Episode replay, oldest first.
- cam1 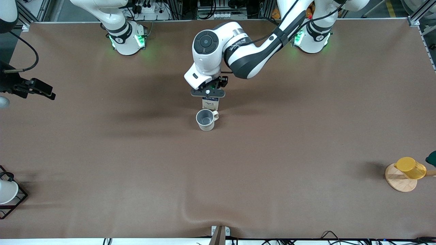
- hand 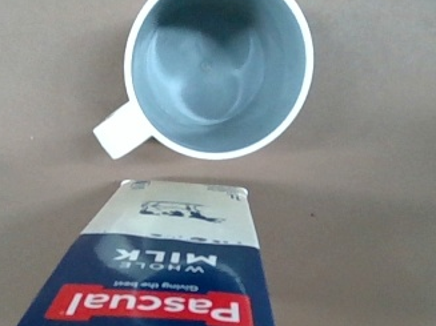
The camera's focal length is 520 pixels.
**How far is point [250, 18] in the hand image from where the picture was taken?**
About 31 cm

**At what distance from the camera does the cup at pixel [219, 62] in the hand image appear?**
About 32 cm

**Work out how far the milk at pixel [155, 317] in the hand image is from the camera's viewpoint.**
About 13 cm

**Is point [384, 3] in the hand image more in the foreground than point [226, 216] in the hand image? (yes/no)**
No

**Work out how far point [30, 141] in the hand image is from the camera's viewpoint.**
About 32 cm

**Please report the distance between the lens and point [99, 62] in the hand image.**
About 32 cm

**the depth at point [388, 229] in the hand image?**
About 35 cm

